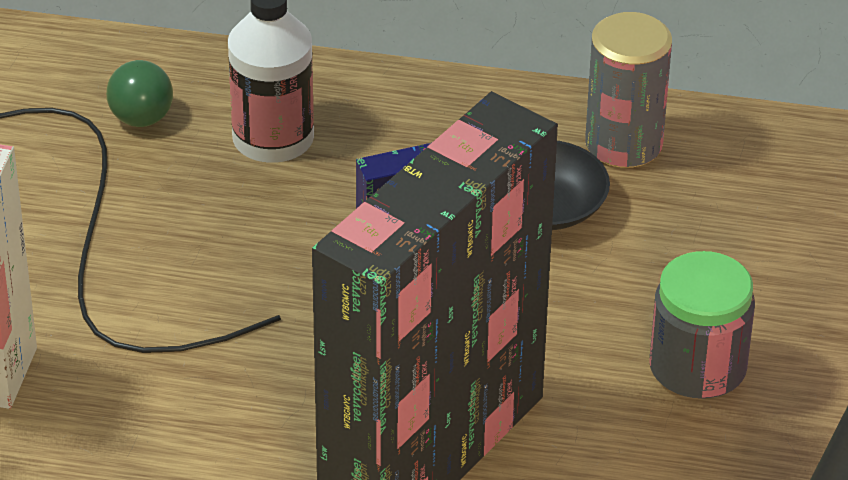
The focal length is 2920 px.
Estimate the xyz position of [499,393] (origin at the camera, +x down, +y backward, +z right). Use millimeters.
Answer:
(115, -2196, 57)

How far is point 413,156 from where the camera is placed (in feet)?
7.775

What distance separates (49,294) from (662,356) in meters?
0.496

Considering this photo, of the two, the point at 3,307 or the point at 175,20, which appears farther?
the point at 175,20

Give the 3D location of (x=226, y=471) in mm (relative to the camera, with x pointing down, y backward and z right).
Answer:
(175, -2211, -149)

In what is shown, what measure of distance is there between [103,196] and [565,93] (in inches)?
16.25

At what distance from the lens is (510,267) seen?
2.114 m

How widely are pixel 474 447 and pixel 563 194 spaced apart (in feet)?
1.027

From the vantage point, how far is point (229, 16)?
3622mm

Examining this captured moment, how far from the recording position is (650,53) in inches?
93.87

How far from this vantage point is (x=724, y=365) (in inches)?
88.28

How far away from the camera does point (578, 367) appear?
90.32 inches

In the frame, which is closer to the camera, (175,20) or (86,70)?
(86,70)

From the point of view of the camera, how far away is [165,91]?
2469 mm

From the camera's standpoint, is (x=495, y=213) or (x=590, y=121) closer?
(x=495, y=213)

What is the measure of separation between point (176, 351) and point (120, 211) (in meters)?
0.172

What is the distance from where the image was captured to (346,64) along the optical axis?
256.0 cm
